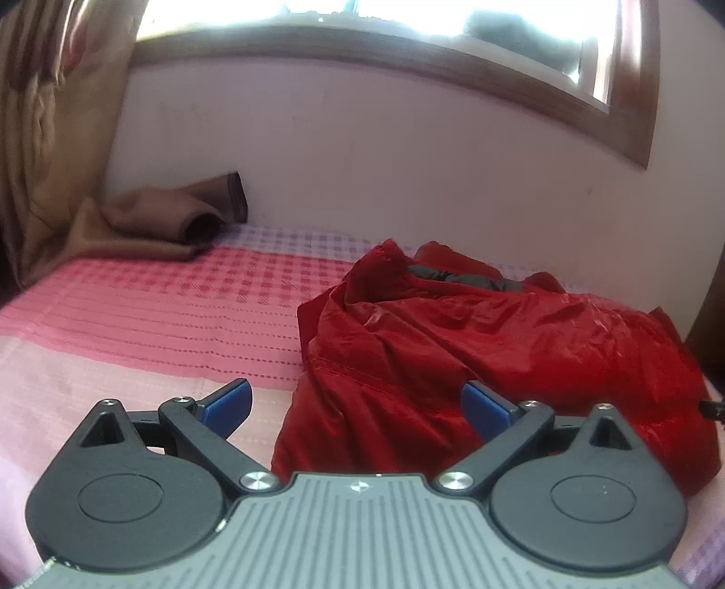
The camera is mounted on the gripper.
1. Does the spot at (407,468) lie beyond 22 centimeters of the camera?
nope
2. At which pixel can you see the brown cloth, and how far away, in cm? Not visible? Then just say not visible.
(153,222), 43 centimeters
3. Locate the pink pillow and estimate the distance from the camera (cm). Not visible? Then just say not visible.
not visible
4. I want to know how far the pink checked sheet seen at (148,317) is from the spot at (333,166). No need to be exact. Not visible? Then just say not visible.
roughly 38 centimeters
5. Do you have the shiny red jacket in sight?
yep
